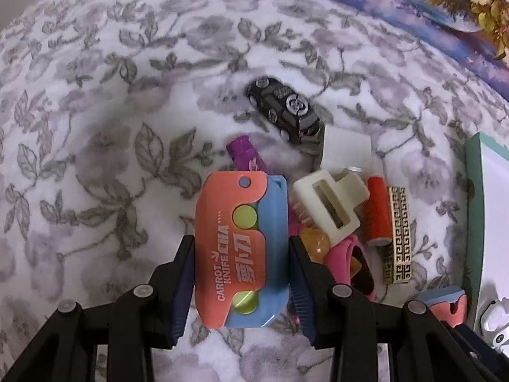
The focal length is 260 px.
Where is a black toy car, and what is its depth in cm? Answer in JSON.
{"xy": [282, 107], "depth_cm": 20.2}
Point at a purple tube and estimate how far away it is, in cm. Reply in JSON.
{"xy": [246, 156], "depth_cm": 20.0}
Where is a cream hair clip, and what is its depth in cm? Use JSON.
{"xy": [329, 205], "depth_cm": 17.6}
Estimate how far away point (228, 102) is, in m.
0.232
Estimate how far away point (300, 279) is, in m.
0.086
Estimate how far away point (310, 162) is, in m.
0.210
